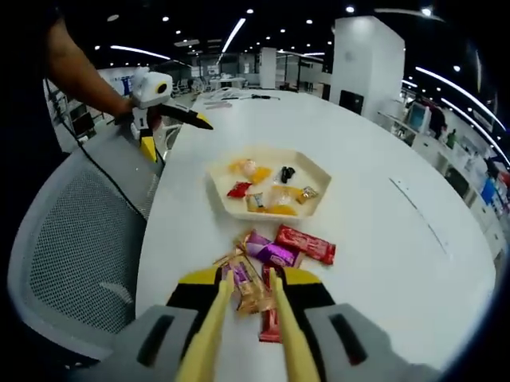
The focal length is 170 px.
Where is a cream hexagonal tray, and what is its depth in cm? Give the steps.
Location: (308, 174)
Opposite edges: (214, 182), (328, 186)
Apparent size = √((328 − 214)² + (186 − 182)²) = 114 px
Real size ≈ 20.7 cm
Depth = focal length × real size / apparent size = 170 × 20.7 / 114 = 30.9 cm
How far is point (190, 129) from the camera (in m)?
0.562
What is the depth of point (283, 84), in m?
5.196
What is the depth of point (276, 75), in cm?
493.1
